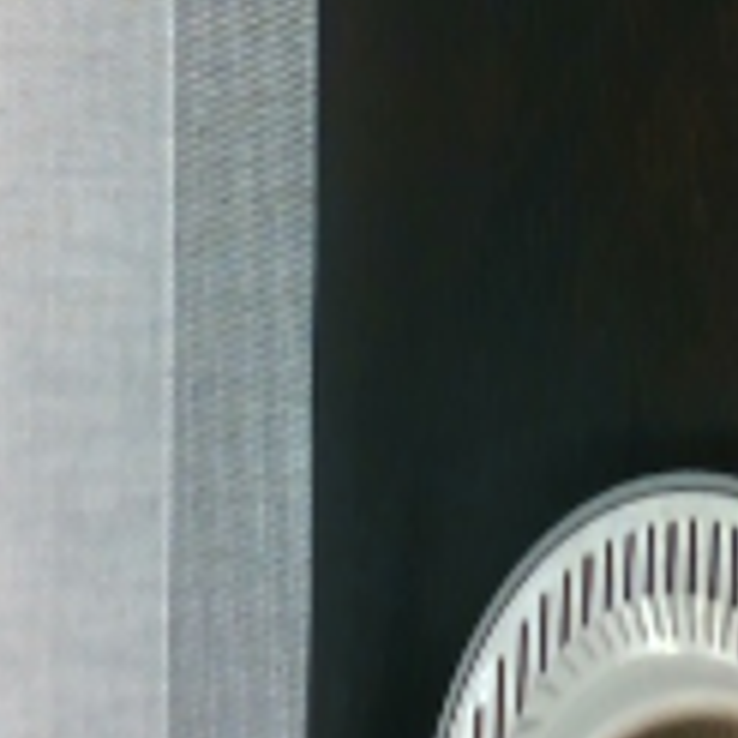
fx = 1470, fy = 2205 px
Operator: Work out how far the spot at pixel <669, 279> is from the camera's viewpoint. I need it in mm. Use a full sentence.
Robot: The depth of the spot at pixel <669, 279> is 419 millimetres.
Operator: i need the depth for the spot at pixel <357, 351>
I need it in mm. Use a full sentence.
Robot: The spot at pixel <357, 351> sits 431 millimetres from the camera.
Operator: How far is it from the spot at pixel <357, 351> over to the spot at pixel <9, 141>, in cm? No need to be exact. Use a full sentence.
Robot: As the crow flies, the spot at pixel <357, 351> to the spot at pixel <9, 141> is 11 centimetres.
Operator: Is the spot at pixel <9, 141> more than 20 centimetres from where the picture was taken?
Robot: yes
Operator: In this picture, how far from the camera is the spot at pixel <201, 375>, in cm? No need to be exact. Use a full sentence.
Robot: Relative to the camera, the spot at pixel <201, 375> sits at a depth of 44 centimetres.
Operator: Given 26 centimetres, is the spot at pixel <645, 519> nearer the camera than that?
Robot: no
